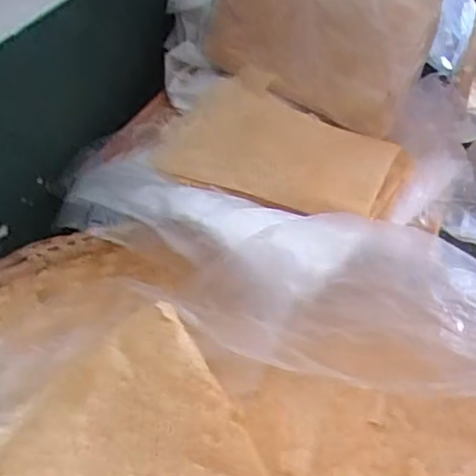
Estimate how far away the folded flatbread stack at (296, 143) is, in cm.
78.7
